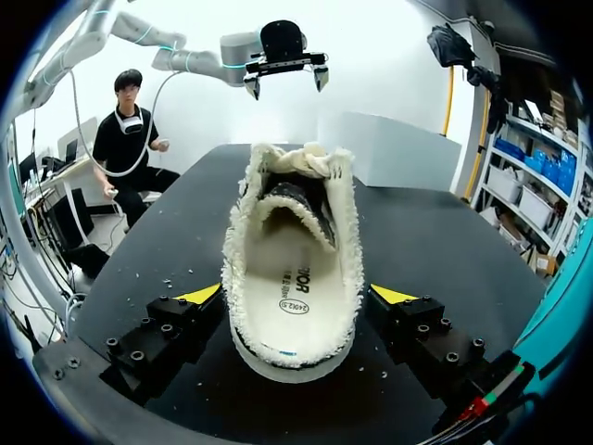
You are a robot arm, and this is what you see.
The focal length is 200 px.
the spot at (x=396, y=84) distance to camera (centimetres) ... 121.3
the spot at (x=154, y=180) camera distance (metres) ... 1.023
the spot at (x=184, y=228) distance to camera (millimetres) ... 204
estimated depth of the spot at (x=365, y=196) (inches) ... 12.7
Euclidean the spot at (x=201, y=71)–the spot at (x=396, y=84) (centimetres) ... 155.4
